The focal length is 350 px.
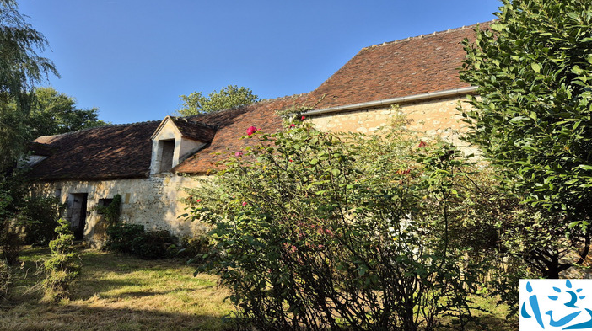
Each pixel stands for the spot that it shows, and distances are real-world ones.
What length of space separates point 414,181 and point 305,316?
173 centimetres

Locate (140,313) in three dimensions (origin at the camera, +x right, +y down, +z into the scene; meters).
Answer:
(-2.34, 2.23, 5.23)

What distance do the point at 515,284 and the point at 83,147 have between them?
17712mm

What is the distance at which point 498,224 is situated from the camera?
365cm

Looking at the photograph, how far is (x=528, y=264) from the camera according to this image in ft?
14.1

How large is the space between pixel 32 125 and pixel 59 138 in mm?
7790

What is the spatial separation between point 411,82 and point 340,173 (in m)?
6.84

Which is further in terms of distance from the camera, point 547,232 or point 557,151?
point 547,232

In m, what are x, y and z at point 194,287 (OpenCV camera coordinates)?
(-2.07, 2.49, 7.08)

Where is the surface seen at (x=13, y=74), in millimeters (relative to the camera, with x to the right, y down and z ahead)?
(-7866, -2541, 9691)

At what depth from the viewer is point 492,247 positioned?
4.49 meters

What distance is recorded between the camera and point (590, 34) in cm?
266

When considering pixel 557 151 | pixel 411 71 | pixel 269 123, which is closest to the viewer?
pixel 557 151

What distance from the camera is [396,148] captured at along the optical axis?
5244mm

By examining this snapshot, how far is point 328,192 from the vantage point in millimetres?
2844

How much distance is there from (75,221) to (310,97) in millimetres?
10594

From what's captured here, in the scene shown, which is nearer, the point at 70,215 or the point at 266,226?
the point at 266,226

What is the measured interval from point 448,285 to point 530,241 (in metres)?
1.45

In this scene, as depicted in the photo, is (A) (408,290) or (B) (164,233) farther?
(B) (164,233)

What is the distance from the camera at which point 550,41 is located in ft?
9.49

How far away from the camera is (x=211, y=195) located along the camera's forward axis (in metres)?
7.31

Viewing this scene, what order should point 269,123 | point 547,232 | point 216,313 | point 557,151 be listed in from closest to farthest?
point 557,151 → point 547,232 → point 216,313 → point 269,123

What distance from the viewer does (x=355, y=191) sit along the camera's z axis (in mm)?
2979
